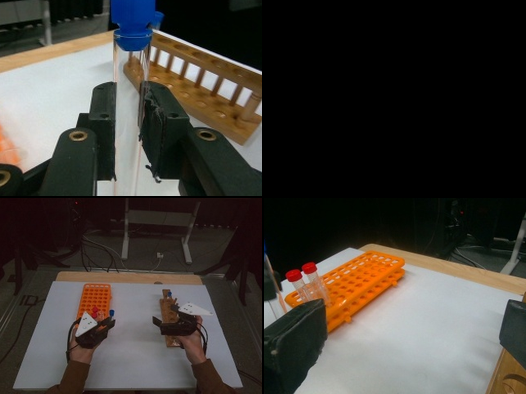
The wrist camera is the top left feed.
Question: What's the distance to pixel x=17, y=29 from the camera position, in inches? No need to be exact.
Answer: 79 inches, roughly.

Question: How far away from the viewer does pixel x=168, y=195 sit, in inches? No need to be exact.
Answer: It's roughly 9 inches from the lens.

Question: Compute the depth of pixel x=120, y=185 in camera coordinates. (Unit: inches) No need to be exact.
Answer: About 4 inches from the camera.

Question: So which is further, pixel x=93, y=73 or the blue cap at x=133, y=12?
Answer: Pixel x=93, y=73 is the farther one.

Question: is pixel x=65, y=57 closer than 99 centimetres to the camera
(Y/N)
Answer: Y.

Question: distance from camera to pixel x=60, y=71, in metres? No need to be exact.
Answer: 0.40 metres, roughly.

